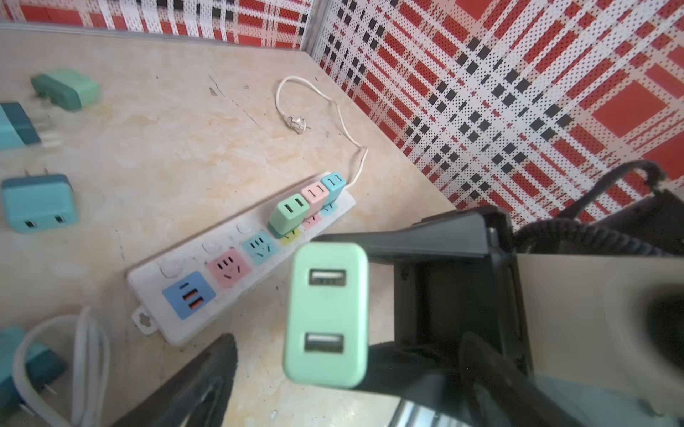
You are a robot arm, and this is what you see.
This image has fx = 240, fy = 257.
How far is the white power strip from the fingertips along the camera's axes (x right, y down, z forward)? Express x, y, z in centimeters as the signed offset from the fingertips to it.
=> -13.0, -0.4, 18.2
